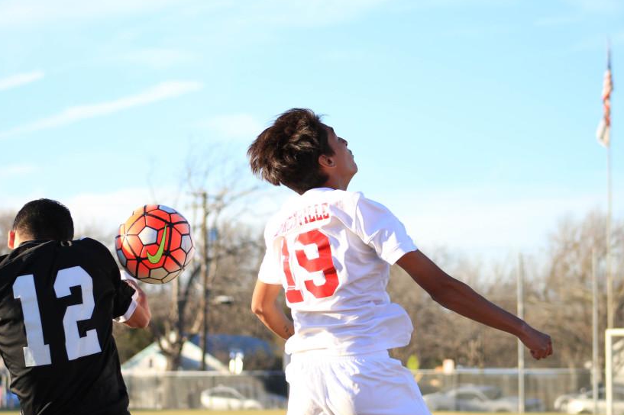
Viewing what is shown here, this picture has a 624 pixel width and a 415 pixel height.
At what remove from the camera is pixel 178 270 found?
5308 mm

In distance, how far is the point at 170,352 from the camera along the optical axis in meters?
52.0

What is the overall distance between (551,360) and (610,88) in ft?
78.3

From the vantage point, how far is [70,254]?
14.1 ft

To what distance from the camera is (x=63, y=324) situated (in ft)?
13.8

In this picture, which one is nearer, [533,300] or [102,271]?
[102,271]

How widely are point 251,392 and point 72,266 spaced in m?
37.0

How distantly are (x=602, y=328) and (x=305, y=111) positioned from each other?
5291 centimetres

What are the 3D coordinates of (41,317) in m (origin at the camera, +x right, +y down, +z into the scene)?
(-1.17, 0.48, 4.21)

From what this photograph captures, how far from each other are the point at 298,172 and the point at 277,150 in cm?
13

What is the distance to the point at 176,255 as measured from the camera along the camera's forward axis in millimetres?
5261

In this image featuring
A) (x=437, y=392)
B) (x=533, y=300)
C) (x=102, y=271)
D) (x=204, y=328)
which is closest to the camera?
(x=102, y=271)

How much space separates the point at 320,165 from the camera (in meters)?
4.09

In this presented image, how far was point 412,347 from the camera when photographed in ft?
213

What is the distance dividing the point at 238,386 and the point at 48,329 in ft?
123

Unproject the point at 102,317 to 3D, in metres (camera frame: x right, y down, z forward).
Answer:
(-0.93, 0.49, 4.34)

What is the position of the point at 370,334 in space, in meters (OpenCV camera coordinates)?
(0.22, 0.49, 3.77)

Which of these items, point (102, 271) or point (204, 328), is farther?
point (204, 328)

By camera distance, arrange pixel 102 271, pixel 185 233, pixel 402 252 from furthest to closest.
pixel 185 233 > pixel 102 271 > pixel 402 252

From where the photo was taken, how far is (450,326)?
213ft

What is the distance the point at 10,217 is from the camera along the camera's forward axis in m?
60.8

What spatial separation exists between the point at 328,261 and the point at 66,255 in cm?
123
